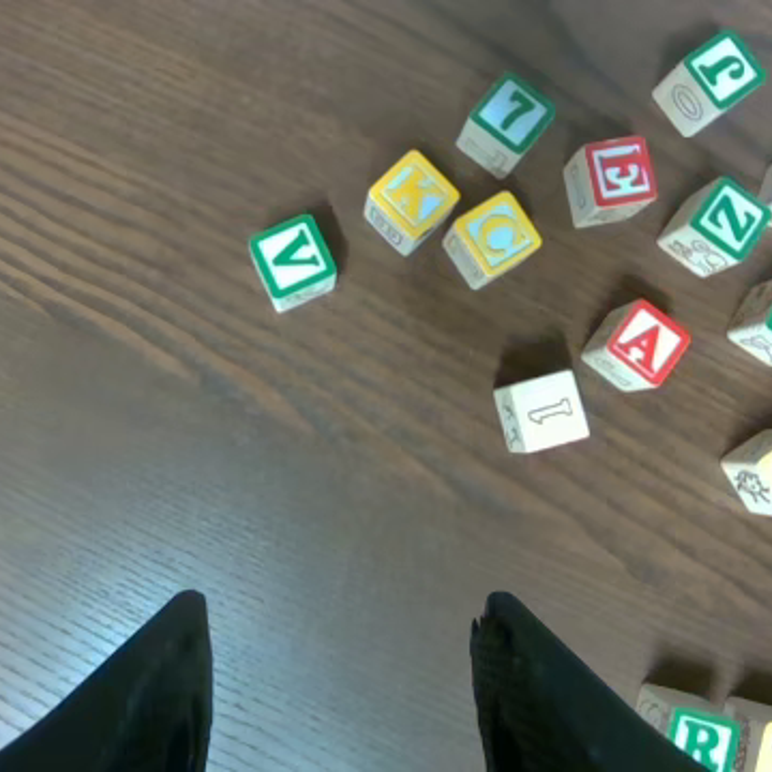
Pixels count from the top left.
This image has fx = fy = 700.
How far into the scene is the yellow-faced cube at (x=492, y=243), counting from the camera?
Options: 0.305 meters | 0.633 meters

0.305 meters

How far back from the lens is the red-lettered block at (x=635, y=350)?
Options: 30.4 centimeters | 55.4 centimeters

30.4 centimeters

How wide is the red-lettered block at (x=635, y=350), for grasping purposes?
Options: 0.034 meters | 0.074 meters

0.034 meters

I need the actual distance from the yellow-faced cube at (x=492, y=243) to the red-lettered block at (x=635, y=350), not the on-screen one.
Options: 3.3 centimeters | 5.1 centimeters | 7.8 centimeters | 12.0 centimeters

7.8 centimeters

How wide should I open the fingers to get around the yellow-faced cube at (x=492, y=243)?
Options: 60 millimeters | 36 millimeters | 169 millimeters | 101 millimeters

36 millimeters

